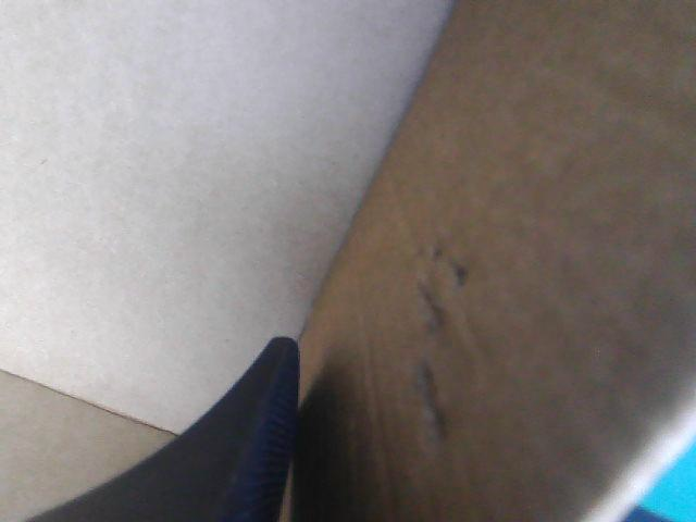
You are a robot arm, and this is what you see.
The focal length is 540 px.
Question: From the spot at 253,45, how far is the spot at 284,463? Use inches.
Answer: 4.0 in

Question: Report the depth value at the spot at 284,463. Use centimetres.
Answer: 10.3 cm

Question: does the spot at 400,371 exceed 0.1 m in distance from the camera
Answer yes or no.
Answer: no

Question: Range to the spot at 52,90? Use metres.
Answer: 0.148 m

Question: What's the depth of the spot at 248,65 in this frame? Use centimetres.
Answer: 14.2 cm

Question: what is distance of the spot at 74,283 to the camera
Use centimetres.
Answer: 16.8 cm

